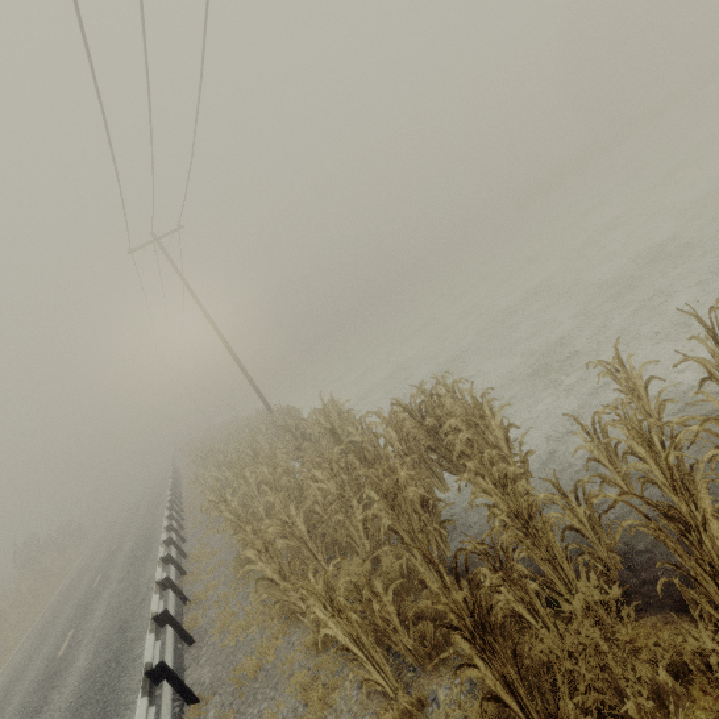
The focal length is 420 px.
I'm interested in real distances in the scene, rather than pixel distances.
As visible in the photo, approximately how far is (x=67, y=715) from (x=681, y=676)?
1126 cm

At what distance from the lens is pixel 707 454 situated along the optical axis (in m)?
3.17

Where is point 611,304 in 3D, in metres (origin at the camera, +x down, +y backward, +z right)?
(-1.43, -10.76, 6.59)

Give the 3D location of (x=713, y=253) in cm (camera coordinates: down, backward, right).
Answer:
(-250, -961, 834)

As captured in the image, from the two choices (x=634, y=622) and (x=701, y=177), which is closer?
(x=634, y=622)

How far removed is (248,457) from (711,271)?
1368 centimetres

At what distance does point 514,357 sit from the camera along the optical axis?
11877 mm

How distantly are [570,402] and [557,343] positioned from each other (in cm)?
330

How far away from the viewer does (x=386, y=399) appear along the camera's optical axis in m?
16.6

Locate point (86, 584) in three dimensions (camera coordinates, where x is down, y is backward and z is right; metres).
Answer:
(10.28, -19.92, -12.49)

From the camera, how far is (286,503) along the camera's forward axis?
9636 mm

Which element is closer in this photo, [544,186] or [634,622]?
[634,622]

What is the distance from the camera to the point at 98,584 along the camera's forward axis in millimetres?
18180

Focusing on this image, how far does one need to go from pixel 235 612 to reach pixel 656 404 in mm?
8443

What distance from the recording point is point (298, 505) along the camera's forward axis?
10.2 m

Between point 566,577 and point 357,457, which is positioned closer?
point 566,577

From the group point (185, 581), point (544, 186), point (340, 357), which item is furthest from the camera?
point (544, 186)

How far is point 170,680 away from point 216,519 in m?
9.76

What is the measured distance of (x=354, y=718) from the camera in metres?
4.73

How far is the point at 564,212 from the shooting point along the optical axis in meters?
32.5

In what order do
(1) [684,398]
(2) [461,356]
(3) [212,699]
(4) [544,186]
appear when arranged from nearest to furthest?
1. (1) [684,398]
2. (3) [212,699]
3. (2) [461,356]
4. (4) [544,186]
